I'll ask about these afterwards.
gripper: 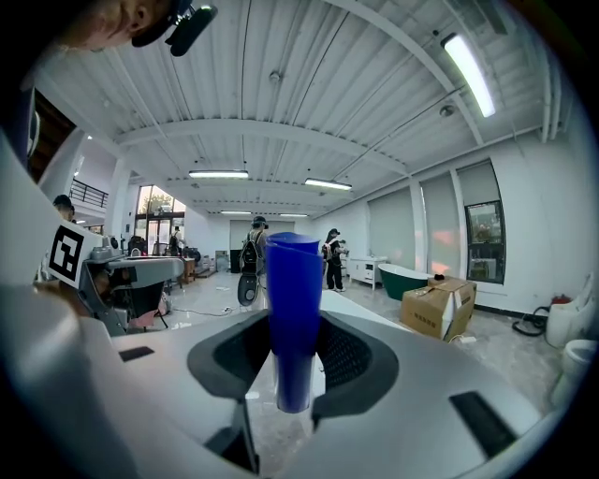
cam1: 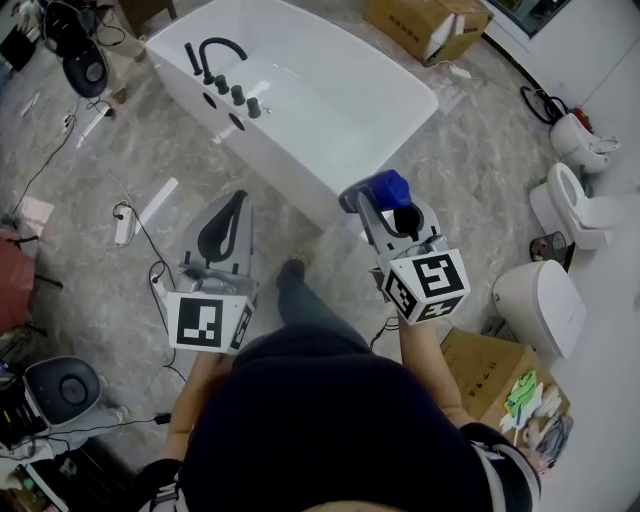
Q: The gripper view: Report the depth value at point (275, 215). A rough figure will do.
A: About 515 centimeters.
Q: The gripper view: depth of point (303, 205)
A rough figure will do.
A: About 506 centimeters.
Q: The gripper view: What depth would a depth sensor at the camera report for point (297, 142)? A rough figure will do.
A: About 211 centimeters.
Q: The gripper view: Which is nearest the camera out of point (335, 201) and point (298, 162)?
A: Point (298, 162).
